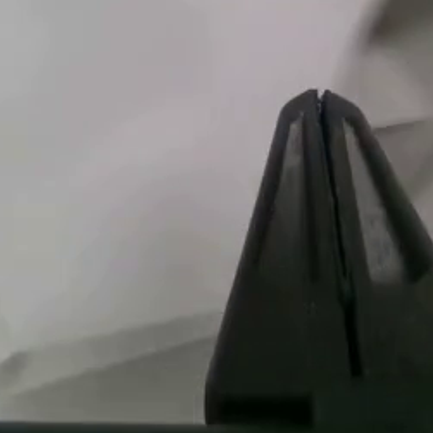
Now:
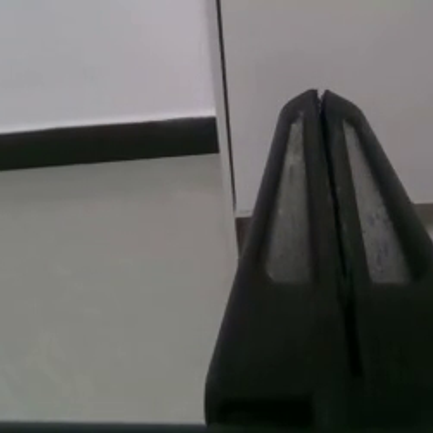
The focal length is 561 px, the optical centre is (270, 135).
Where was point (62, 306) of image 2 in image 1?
out of view
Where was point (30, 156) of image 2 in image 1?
out of view
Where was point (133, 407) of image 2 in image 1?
out of view
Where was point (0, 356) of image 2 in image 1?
out of view
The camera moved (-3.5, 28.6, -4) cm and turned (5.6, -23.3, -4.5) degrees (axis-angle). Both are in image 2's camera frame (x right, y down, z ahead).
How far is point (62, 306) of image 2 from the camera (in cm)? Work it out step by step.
In image 1: out of view, so can't triangulate
Estimated depth ≈ 77.4 cm
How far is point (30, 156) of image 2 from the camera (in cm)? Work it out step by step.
In image 1: out of view, so can't triangulate
Estimated depth ≈ 93.1 cm
